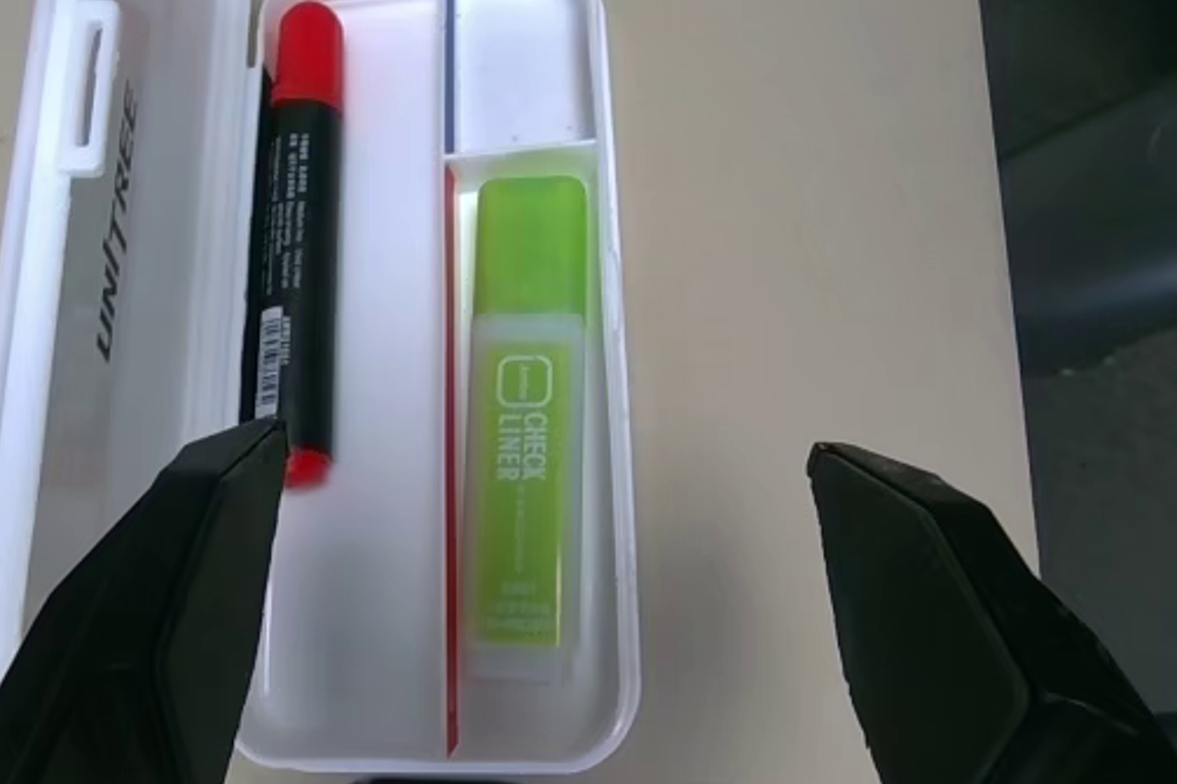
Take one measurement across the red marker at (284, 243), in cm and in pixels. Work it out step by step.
Physical span ≈ 1.9 cm
Edge pixels: (256, 242), (335, 245)
Span in pixels = √((335 − 256)² + (245 − 242)²) = 79 px
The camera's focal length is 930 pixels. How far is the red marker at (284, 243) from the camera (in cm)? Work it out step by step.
Distance = focal length × physical span / span in pixels = 930 × 1.9 / 79 = 22.4 cm
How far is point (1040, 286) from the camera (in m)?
0.38
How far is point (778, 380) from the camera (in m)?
0.20
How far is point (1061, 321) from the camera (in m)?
0.38
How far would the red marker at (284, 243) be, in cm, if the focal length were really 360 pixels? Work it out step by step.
Distance = focal length × physical span / span in pixels = 360 × 1.9 / 79 = 8.7 cm
